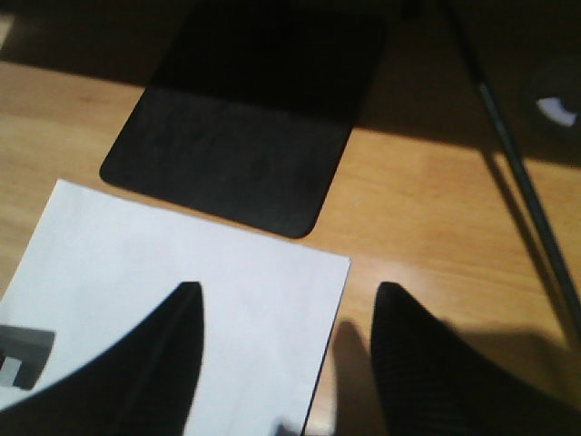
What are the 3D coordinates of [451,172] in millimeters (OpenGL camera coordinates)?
(97, 20, -272)

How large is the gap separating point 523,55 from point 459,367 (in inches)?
11.35

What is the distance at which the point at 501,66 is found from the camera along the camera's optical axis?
0.998 feet

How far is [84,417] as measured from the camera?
6.1cm

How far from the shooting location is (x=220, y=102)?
1.103 ft

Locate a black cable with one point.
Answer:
(517, 173)

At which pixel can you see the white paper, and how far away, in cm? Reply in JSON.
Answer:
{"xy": [182, 263], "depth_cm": 27.3}

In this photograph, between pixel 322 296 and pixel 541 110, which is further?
pixel 541 110

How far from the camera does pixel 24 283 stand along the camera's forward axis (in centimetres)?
29.8

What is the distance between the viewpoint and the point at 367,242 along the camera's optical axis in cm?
26.0

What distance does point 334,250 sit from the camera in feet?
0.858

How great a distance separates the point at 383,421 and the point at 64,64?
1.285 ft

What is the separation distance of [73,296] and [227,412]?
0.126 meters

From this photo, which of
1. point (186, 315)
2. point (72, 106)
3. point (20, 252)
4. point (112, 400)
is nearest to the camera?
point (112, 400)

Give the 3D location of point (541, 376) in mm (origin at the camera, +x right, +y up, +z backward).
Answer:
(120, -82, -218)

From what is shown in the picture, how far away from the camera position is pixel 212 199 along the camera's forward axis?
0.293 meters

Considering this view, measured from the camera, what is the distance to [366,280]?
25.1cm

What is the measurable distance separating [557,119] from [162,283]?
0.259 m

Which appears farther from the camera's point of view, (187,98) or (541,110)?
(187,98)
